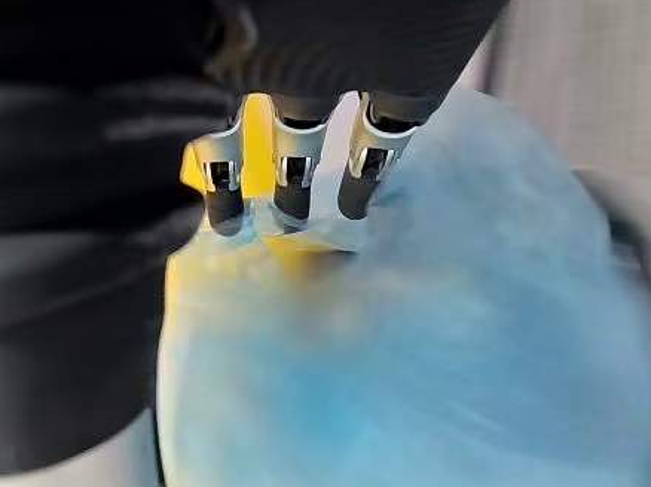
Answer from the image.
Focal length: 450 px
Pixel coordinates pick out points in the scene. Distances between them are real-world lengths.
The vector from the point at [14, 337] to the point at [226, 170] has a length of 9.9 centimeters.
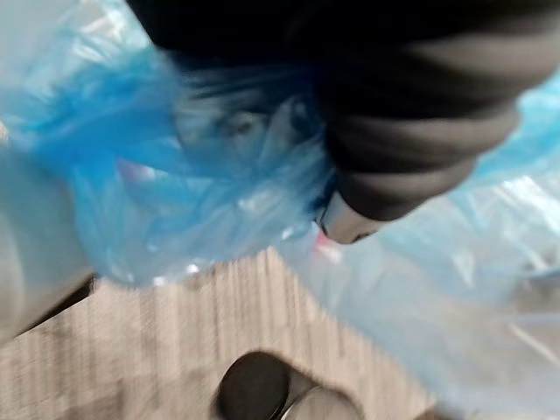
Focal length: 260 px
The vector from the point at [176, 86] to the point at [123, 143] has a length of 2.6 centimeters.
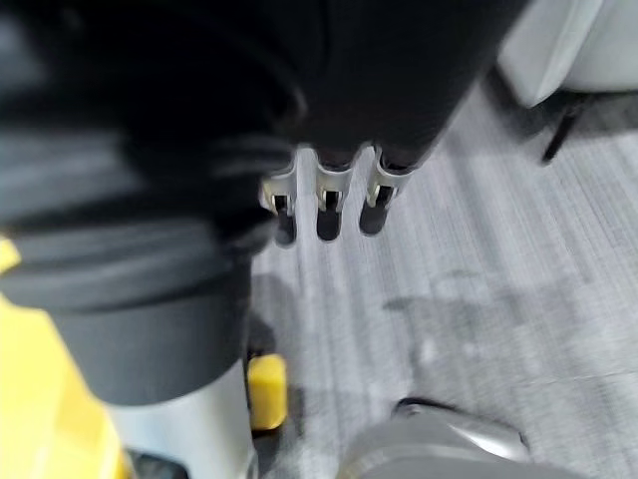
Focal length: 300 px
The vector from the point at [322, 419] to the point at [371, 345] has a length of 15.4 centimeters.
